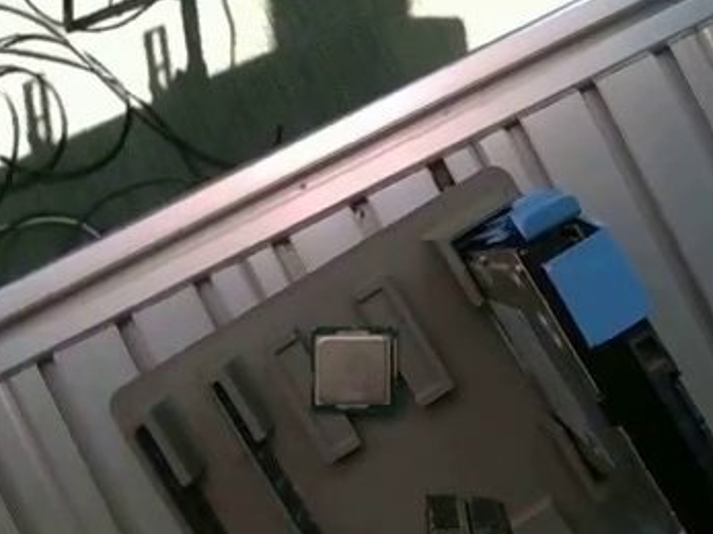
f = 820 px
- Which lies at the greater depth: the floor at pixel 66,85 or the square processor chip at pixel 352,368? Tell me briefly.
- The floor, it's more distant.
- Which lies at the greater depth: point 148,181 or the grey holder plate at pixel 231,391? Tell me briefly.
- Point 148,181, it's more distant.
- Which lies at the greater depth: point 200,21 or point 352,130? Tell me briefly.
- Point 200,21, it's more distant.
